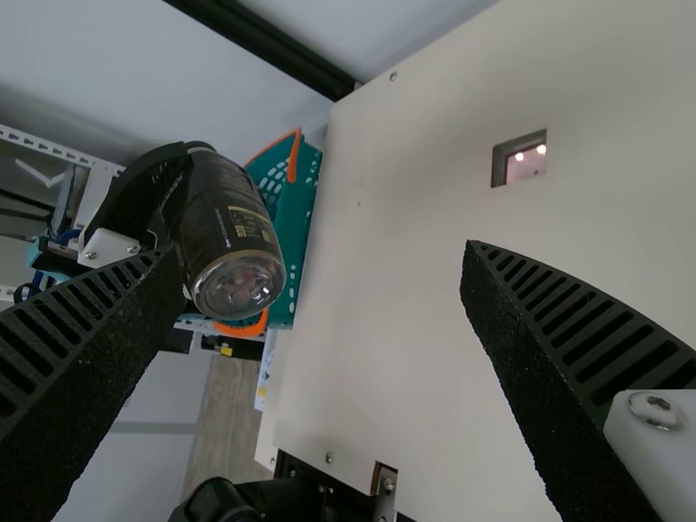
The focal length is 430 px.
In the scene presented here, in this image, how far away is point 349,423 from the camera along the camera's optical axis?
54.7 centimetres

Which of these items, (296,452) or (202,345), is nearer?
(296,452)

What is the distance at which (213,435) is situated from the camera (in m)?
2.64

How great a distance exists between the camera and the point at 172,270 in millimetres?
113

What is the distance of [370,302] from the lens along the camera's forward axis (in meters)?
0.57

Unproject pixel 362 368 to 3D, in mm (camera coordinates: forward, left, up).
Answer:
(553, -18, -139)

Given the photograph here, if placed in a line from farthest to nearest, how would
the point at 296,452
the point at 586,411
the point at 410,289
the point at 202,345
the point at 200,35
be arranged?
1. the point at 202,345
2. the point at 200,35
3. the point at 296,452
4. the point at 410,289
5. the point at 586,411

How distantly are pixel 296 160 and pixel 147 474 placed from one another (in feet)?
8.69

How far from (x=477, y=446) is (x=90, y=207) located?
112.5cm

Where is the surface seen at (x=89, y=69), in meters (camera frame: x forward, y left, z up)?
(0.887, 0.544, 0.402)

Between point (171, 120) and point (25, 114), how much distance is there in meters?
0.45

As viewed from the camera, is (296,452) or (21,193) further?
(21,193)

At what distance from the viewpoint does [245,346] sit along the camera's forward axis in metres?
1.48

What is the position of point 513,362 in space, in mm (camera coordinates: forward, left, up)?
(90, -35, -22)

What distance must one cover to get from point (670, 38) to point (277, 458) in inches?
27.15

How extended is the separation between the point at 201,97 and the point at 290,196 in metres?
0.39

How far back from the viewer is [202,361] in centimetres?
286.0

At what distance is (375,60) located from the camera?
2.373 feet

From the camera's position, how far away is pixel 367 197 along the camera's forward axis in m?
0.64

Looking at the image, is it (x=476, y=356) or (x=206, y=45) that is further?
(x=206, y=45)

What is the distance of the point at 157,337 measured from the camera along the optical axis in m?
0.11

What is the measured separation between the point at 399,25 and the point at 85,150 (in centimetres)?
113.9

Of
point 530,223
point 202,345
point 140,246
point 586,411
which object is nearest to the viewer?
point 586,411
